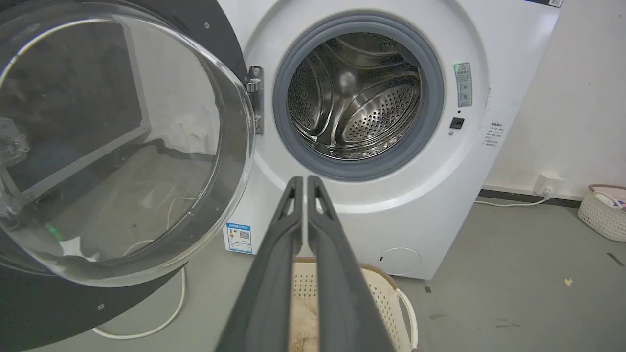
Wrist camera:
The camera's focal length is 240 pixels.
- Pixel <250, 220> or pixel <127, 294>, farther from camera?
= pixel <250, 220>
- Report the depth value at pixel <567, 143>. [m] Number only.
= 0.954
- What distance is pixel <169, 296> from the camera at, in m? Number only.
= 0.602
- What's the z-distance of pixel <187, 273> from the camera, in m? Number only.
= 0.657
- How far into the scene is pixel <513, 276>, counting from the camera, in m? Number only.
= 0.734
- Pixel <467, 315> — depth, in m? Number only.
= 0.620
